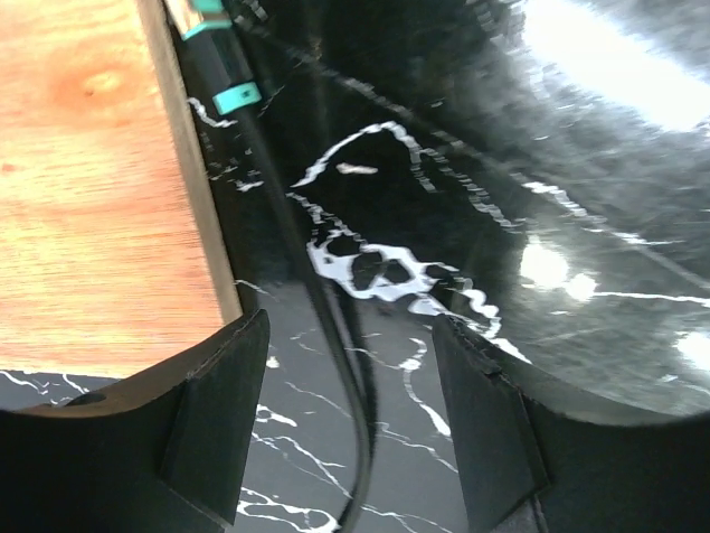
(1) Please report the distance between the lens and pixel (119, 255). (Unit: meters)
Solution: Estimated at 0.156 m.
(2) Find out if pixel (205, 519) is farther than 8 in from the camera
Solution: Nope.
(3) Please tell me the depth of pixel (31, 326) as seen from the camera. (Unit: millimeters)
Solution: It's 183 mm away.
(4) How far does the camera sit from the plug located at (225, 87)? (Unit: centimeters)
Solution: Roughly 12.3 cm.
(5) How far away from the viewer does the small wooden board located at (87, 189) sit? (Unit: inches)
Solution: 5.7 in.
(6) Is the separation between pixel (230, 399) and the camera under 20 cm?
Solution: Yep.
